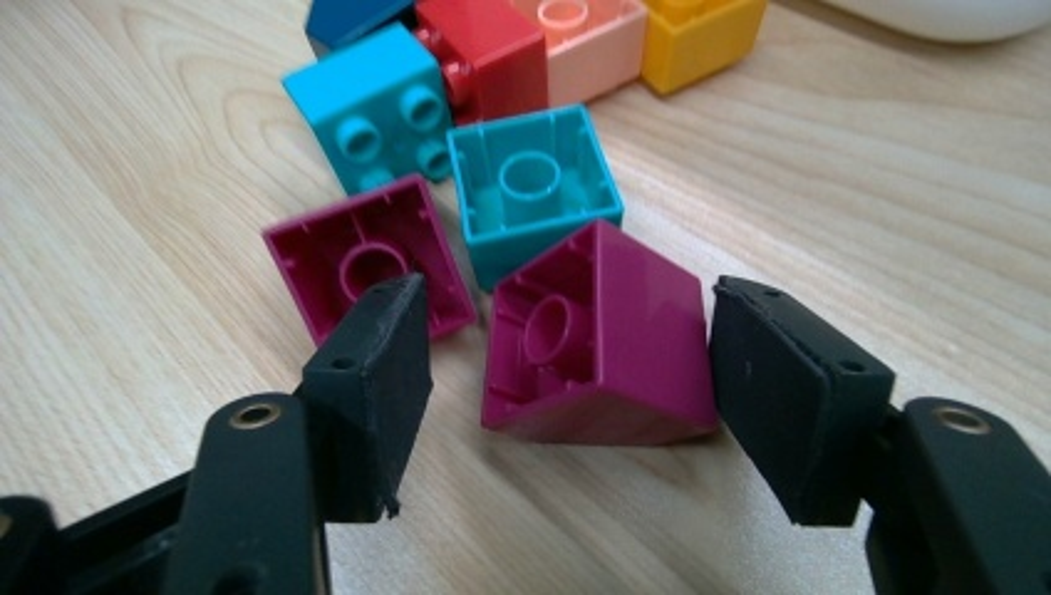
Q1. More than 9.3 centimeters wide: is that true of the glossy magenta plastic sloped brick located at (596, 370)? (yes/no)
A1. no

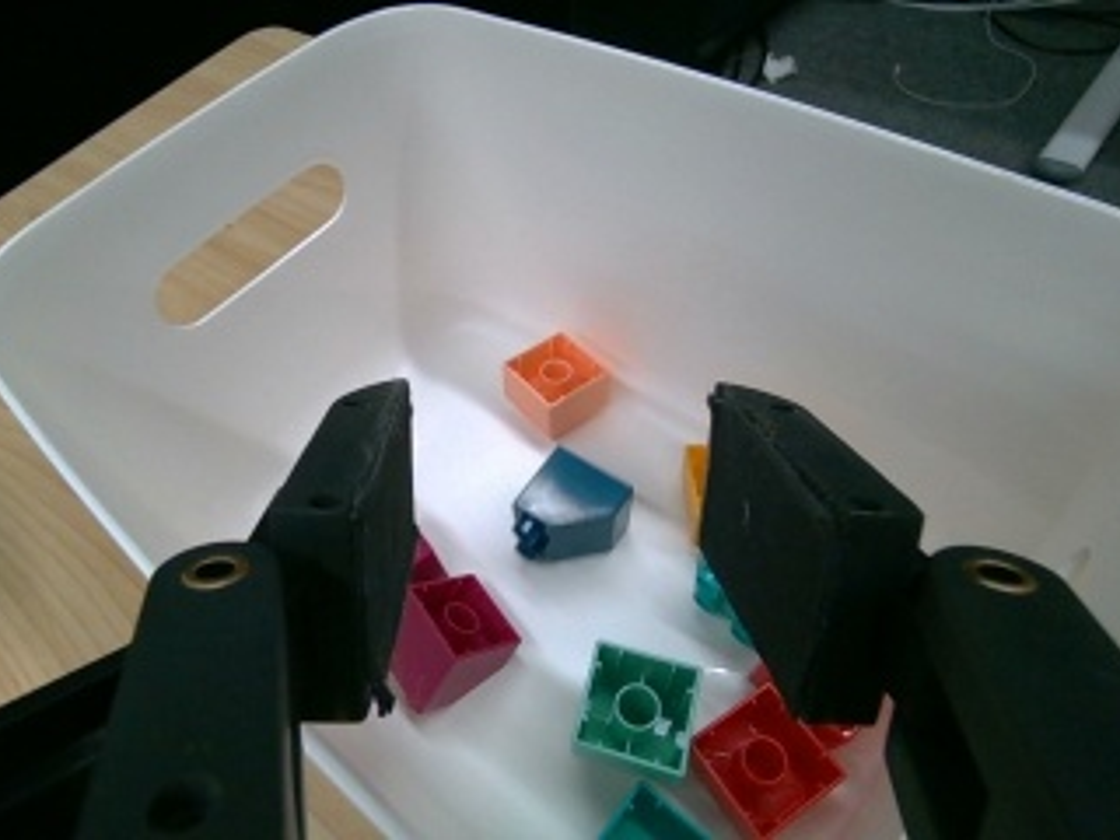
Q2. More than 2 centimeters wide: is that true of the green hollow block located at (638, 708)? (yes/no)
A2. yes

